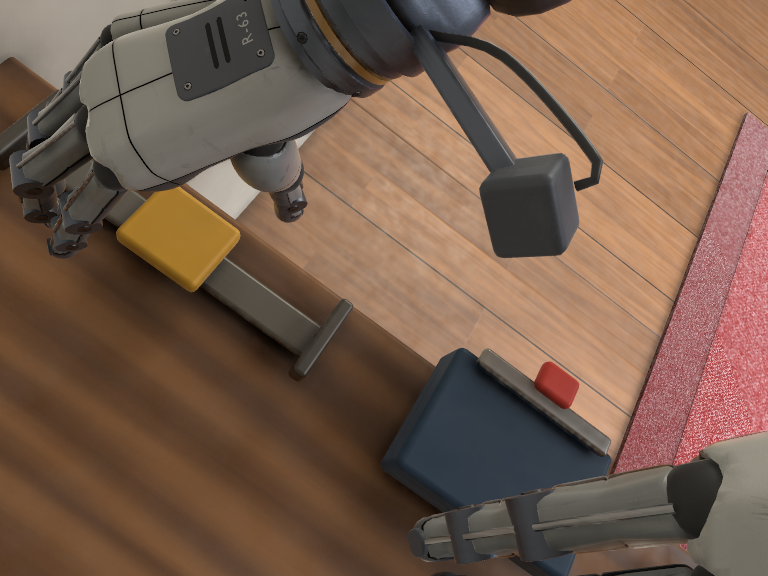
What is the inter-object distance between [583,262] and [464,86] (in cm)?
166.7

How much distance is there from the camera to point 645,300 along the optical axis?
1799mm

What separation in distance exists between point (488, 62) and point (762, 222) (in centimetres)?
109.5

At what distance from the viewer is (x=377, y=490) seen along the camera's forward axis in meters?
0.394

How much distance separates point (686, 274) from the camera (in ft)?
6.151

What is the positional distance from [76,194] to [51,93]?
204mm

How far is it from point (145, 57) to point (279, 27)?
0.055 meters

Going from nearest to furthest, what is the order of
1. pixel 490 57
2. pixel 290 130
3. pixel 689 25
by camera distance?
pixel 290 130, pixel 490 57, pixel 689 25

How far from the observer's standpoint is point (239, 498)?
365mm

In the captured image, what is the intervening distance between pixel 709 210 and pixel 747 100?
0.616 meters

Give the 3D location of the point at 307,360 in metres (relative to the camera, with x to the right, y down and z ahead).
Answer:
(-0.047, 0.045, 0.370)

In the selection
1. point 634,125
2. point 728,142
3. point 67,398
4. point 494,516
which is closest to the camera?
point 494,516

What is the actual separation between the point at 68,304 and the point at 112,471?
4.11 inches

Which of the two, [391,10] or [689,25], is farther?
[689,25]

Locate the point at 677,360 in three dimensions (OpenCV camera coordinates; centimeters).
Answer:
(85.0, 21.0, 174.2)

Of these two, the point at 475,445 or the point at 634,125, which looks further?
the point at 634,125

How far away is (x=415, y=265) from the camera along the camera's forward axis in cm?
157.2

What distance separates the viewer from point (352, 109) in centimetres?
166.5

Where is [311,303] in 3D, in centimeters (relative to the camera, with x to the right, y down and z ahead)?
(-5.1, 1.1, 42.0)

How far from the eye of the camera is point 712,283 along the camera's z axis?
6.204 ft

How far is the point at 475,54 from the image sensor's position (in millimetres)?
1892

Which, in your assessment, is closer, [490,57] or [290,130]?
[290,130]

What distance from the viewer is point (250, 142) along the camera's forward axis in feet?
0.764
